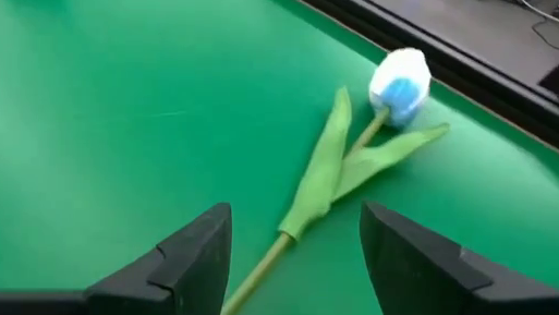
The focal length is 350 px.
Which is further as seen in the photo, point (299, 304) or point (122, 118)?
point (122, 118)

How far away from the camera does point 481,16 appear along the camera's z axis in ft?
6.953

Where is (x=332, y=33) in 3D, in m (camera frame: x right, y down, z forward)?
(0.040, -0.093, 0.268)

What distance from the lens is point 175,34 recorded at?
9.22 inches

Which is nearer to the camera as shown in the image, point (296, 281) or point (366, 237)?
point (366, 237)

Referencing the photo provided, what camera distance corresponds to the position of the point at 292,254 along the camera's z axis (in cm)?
15.3

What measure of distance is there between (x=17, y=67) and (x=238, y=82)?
0.407 ft

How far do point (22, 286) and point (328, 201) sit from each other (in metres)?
0.126

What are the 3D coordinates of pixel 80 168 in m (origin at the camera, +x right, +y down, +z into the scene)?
(-0.093, 0.005, 0.160)

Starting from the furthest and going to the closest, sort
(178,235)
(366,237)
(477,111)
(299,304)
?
(477,111) → (299,304) → (366,237) → (178,235)

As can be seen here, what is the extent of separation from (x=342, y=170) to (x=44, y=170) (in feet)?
0.455

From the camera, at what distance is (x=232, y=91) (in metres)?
0.210

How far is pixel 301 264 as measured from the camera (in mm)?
151

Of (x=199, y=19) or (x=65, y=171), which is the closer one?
(x=65, y=171)

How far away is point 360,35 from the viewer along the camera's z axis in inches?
10.75

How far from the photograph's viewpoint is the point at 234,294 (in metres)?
0.136

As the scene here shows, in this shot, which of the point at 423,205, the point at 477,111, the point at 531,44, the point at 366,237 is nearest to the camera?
the point at 366,237

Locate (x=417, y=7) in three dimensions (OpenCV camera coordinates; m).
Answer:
(0.787, -0.858, 2.055)

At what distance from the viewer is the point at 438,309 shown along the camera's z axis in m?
0.073

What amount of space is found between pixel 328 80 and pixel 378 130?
51 millimetres

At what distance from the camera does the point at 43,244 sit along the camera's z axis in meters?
0.136

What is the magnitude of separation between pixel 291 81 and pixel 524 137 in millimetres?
152

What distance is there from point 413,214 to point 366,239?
7.7 centimetres
